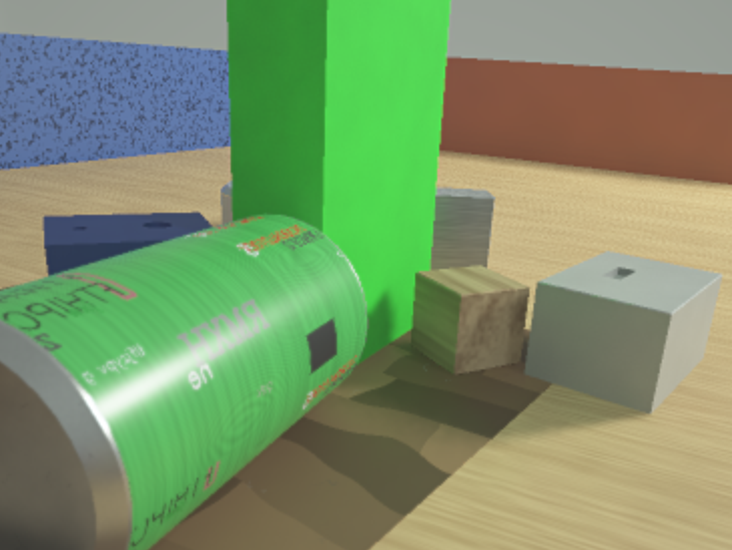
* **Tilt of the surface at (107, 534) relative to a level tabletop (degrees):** 82
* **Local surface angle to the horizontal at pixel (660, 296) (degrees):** 0
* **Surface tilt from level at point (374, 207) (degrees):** 90
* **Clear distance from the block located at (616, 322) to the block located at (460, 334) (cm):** 0.7
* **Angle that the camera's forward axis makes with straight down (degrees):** 74
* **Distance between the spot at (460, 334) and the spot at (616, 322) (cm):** 5.9
